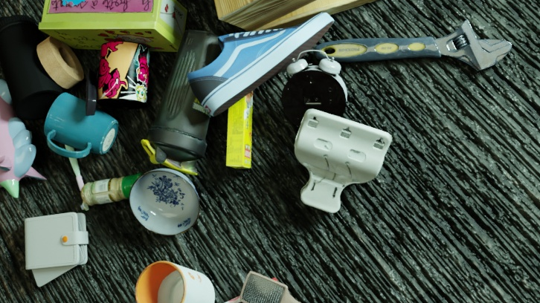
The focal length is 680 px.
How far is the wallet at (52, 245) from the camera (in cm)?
114.6
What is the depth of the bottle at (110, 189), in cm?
112.5
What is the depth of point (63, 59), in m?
1.169
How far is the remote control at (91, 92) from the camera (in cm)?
114.1
